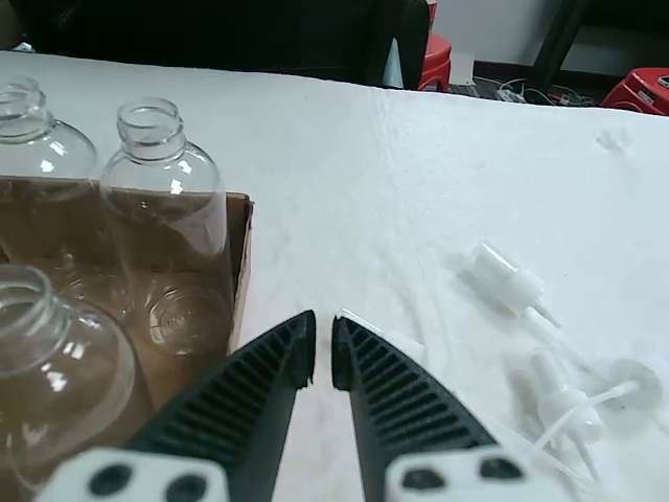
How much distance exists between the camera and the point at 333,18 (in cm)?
52.4

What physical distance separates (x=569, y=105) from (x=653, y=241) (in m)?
1.726

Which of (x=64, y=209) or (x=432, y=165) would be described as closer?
(x=64, y=209)

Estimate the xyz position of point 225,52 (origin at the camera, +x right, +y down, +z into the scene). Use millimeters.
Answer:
(-136, -227, 542)

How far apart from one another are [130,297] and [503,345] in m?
0.183

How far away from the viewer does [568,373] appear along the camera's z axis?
0.758 ft

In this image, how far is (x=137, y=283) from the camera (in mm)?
185

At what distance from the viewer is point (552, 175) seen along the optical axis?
1.140ft

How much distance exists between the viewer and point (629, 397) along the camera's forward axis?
0.694 feet

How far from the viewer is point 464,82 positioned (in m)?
1.820

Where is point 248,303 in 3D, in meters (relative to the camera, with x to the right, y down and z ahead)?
(-0.048, 0.026, 0.237)

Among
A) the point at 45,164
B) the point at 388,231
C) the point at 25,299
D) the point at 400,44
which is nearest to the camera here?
the point at 25,299

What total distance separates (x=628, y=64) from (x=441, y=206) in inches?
80.66

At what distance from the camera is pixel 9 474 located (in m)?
0.105

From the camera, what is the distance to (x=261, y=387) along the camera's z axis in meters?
0.101

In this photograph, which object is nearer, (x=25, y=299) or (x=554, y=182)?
(x=25, y=299)

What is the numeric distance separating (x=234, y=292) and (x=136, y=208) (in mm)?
80

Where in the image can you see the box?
(238, 274)
